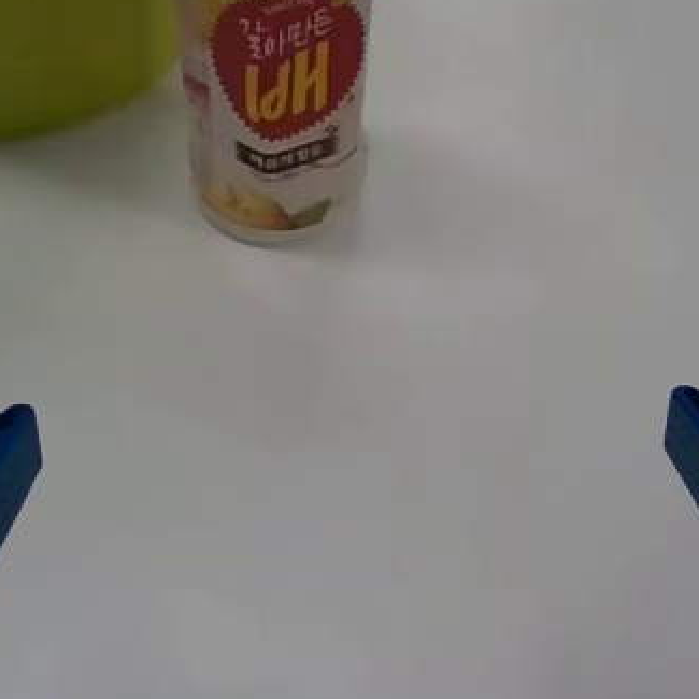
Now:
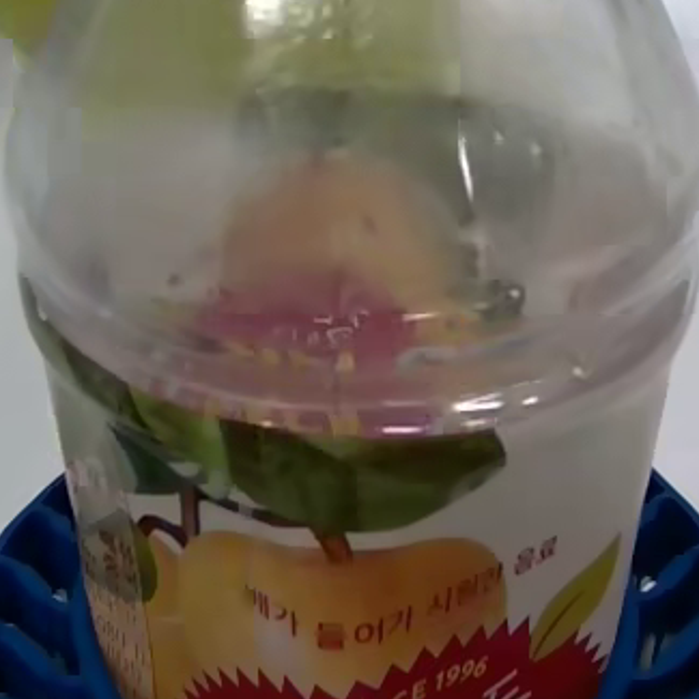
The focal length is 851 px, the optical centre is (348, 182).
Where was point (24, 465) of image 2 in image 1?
out of view
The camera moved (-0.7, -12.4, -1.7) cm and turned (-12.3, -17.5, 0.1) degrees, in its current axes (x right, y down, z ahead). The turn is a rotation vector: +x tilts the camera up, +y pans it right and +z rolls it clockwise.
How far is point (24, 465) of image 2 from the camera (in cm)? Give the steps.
Same point in image 1: out of view, so can't triangulate
Depth ≈ 34.6 cm
